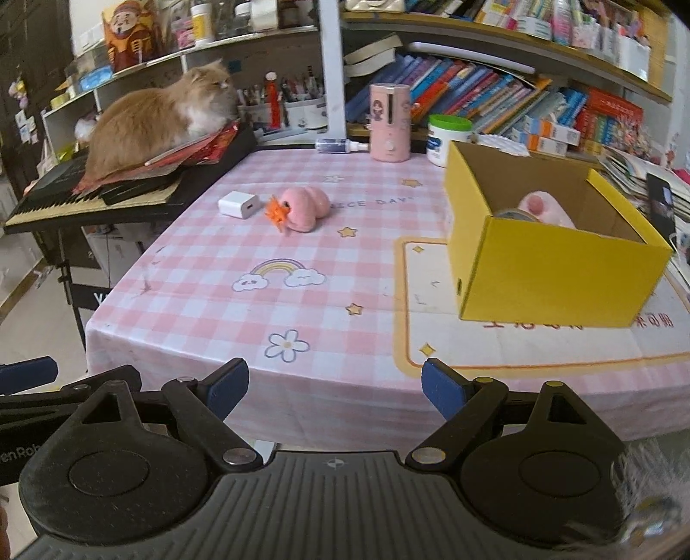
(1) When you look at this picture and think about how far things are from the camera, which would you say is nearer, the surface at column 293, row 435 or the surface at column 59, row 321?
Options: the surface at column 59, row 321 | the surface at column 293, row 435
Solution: the surface at column 293, row 435
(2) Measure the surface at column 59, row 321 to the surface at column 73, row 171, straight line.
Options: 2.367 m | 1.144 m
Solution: 1.144 m
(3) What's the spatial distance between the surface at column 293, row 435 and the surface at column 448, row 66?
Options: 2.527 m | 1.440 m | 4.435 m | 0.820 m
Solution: 0.820 m
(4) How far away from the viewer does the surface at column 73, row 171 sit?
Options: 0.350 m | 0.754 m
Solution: 0.754 m
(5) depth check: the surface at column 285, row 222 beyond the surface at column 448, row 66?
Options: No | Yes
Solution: No
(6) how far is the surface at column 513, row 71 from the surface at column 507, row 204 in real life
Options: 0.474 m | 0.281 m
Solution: 0.474 m
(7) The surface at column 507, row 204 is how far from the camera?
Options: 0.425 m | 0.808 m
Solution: 0.425 m
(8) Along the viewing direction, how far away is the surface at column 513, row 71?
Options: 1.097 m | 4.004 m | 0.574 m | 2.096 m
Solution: 0.574 m
